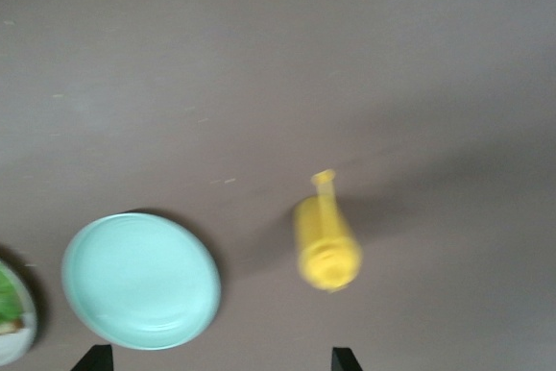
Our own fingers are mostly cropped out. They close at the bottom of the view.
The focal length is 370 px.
**how much the gripper must go left-right, up-down and front-back for touching the yellow squeeze bottle?**
7.9 centimeters right / 1.8 centimeters up / 15.8 centimeters forward

**Along the approach axis, how far is the mint green plate seen at x=143, y=285 ahead of the jaws?**
33.3 centimeters

